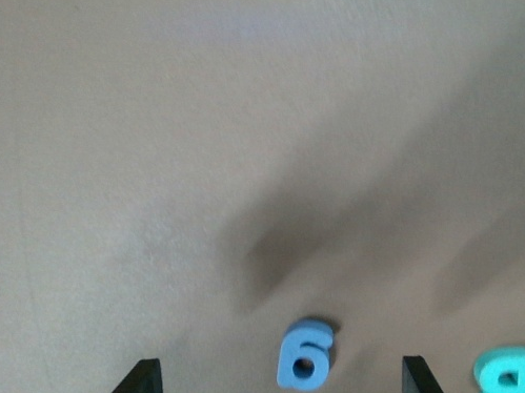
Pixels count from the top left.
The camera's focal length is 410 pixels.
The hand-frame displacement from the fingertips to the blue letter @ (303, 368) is 8 mm to the right, 17 mm down and 29 mm forward.
